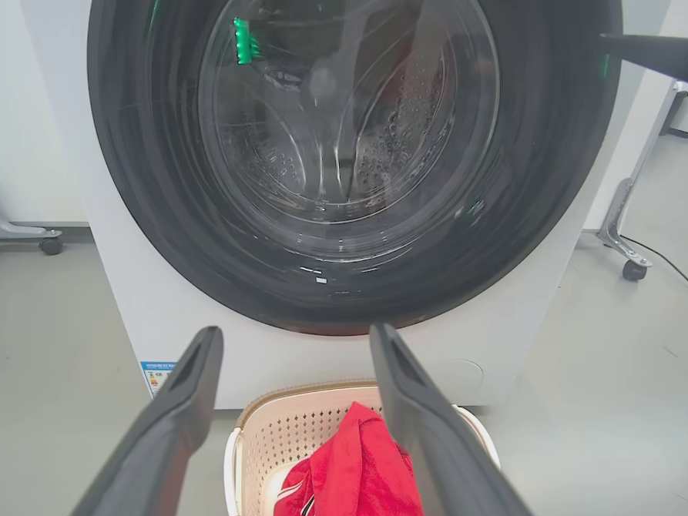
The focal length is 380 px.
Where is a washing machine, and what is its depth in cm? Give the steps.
Position in the image: (332, 149)
Edge pixels: (85, 204), (589, 204)
Span in pixels = 589 - 85 = 504 px
Actual span ~ 55.6 cm
Depth = focal length * actual span / span in pixels = 380 * 55.6 / 504 = 41.9 cm
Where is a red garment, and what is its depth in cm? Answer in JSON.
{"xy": [349, 495], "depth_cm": 40.7}
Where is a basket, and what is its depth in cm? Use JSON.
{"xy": [287, 422], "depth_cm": 49.9}
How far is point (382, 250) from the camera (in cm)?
44.9
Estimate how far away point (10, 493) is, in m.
0.507
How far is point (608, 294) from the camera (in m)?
0.912
